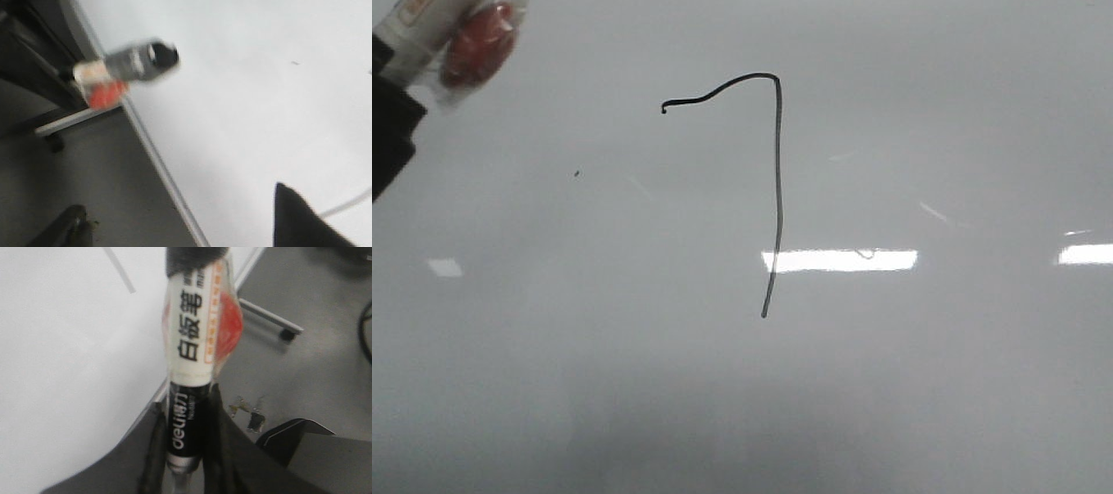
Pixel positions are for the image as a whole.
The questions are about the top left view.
required vertical end effector shift to the marker at 126,66, wrist frame	Up 2.7 centimeters
the marker at 126,66 L-R distance from jaws	Left 2.8 centimeters
the marker at 126,66 along-axis distance ahead of gripper	9.7 centimeters
